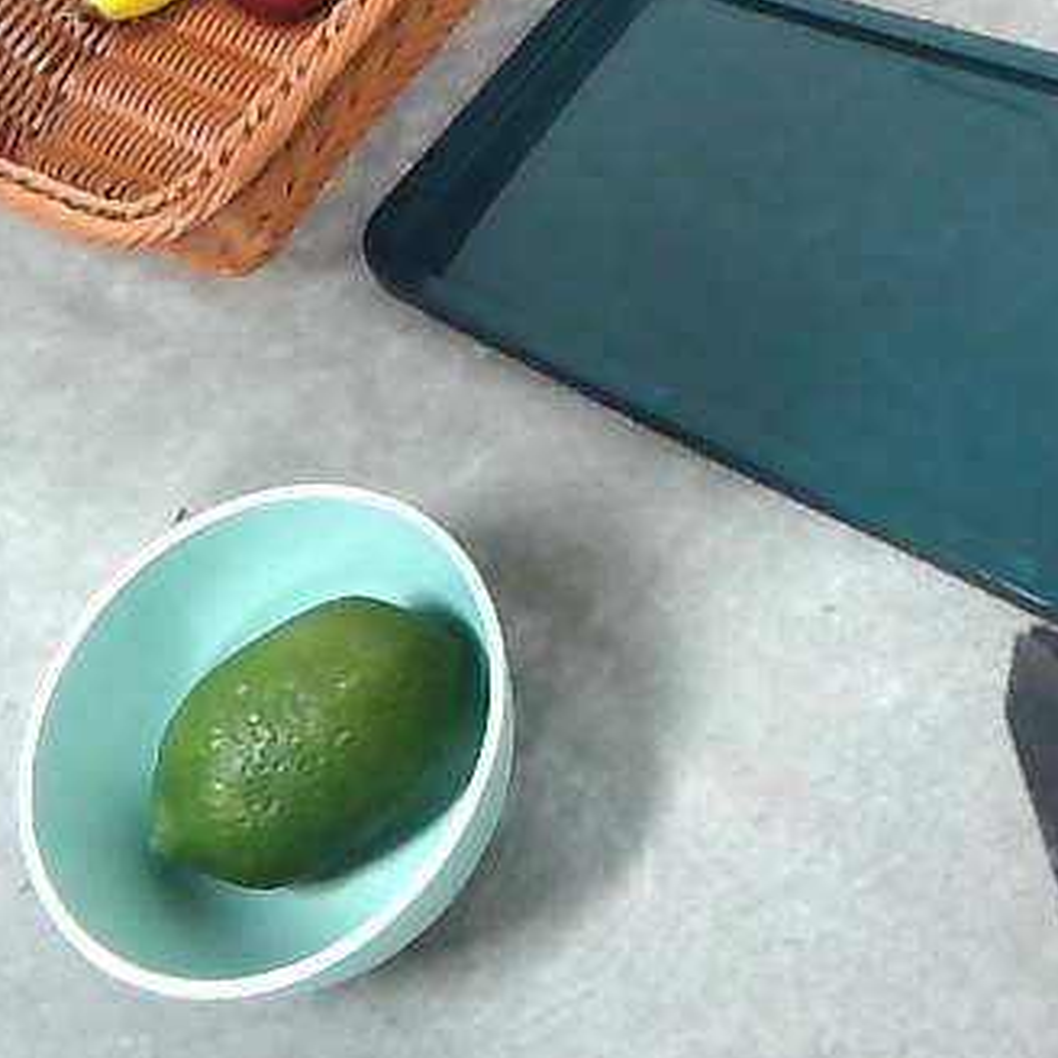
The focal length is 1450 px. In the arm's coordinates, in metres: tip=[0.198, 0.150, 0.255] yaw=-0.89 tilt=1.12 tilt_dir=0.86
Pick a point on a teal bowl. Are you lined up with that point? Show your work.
Teal bowl: at (111, 917)
Spot straight below the gripper: below the picture
Gap right in the picture ≈ -0.152 m
Gap up in the picture ≈ 0.056 m
Picture right, in the arm's axes = (cos(yaw), sin(yaw)) = (cos(-0.89), sin(-0.89)) = (0.629, -0.777)
Picture up, in the arm's axes = (-sin(yaw), cos(yaw)) = (0.777, 0.629)
Move = gap right * picture right + gap up * picture up = -0.152 * (0.629, -0.777) + 0.056 * (0.777, 0.629) = (-0.052, 0.153) m
Target = tip + move = (0.198, 0.150) + (-0.052, 0.153) = (0.146, 0.303) m
Length of the move = sqrt((-0.052)^2 + 0.153^2) = 0.162 m
Lined up (within 0.02 m)? 0.162 >= 0.02, so no
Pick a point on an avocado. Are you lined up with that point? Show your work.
Avocado: at (324, 737)
Spot straight below the gripper: below the picture
Gap right in the picture ≈ -0.103 m
Gap up in the picture ≈ 0.091 m
Picture right, in the arm's axes = (cos(yaw), sin(yaw)) = (cos(-0.89), sin(-0.89)) = (0.629, -0.777)
Picture up, in the arm's axes = (-sin(yaw), cos(yaw)) = (0.777, 0.629)
Move = gap right * picture right + gap up * picture up = -0.103 * (0.629, -0.777) + 0.091 * (0.777, 0.629) = (0.006, 0.137) m
Target = tip + move = (0.198, 0.150) + (0.006, 0.137) = (0.204, 0.287) m
Length of the move = sqrt(0.006^2 + 0.137^2) = 0.137 m
Lined up (within 0.02 m)? 0.137 >= 0.02, so no
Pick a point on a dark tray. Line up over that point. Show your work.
Dark tray: at (917, 249)
Spot straight below the gripper: below the picture
Gap right in the picture ≈ 0.054 m
Gap up in the picture ≈ 0.233 m
Picture right, in the arm's axes = (cos(yaw), sin(yaw)) = (cos(-0.89), sin(-0.89)) = (0.629, -0.777)
Picture up, in the arm's axes = (-sin(yaw), cos(yaw)) = (0.777, 0.629)
Move = gap right * picture right + gap up * picture up = 0.054 * (0.629, -0.777) + 0.233 * (0.777, 0.629) = (0.215, 0.105) m
Target = tip + move = (0.198, 0.150) + (0.215, 0.105) = (0.413, 0.255) m
Length of the move = sqrt(0.215^2 + 0.105^2) = 0.239 m
Already lined up (within 0.02 m)? 0.239 >= 0.02, so no
